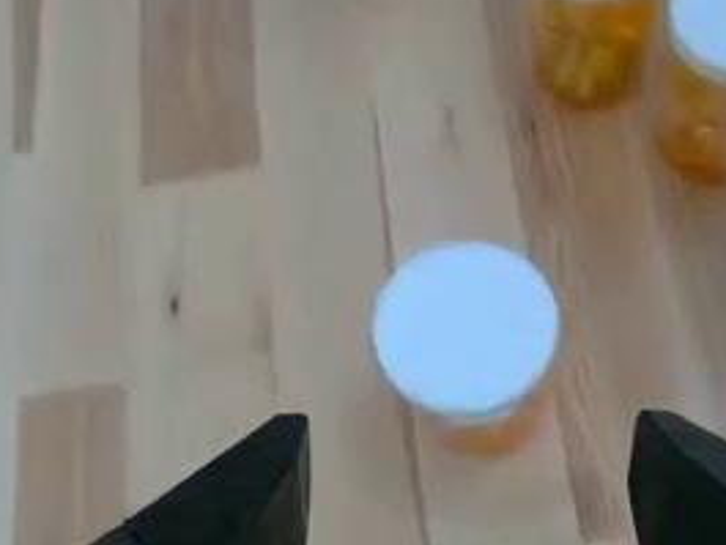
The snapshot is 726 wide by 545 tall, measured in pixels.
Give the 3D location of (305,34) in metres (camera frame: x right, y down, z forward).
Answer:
(-0.022, -0.091, 0.347)

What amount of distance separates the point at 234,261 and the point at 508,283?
0.408ft

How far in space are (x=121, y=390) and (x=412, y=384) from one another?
129mm

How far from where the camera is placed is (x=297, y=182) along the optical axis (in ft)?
1.054

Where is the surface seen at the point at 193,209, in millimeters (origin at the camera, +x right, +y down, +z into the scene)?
(-61, -22, 325)

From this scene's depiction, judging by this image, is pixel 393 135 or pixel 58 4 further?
pixel 58 4

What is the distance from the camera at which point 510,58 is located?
32.5 cm

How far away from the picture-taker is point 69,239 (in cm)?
33.0

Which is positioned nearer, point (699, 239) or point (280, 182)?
point (699, 239)

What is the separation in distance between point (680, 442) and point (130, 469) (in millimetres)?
229

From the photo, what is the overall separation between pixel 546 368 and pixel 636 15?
120 mm

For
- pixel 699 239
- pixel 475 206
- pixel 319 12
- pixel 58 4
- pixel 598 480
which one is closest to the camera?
pixel 598 480

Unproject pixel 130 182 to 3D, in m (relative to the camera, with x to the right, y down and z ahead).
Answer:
(-0.086, -0.033, 0.336)

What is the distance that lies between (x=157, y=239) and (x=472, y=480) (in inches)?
5.57

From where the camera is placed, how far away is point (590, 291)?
0.929 feet

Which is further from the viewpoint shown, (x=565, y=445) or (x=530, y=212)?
(x=530, y=212)

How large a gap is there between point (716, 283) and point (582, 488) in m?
0.078

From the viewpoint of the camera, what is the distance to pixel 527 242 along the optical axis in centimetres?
29.5

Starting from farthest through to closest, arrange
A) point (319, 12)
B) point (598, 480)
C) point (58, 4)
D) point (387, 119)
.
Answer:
point (58, 4) → point (319, 12) → point (387, 119) → point (598, 480)

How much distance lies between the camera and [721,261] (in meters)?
0.279

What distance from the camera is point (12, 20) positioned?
1.248 ft

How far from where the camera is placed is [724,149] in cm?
26.9

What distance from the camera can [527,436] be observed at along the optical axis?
26.2 centimetres
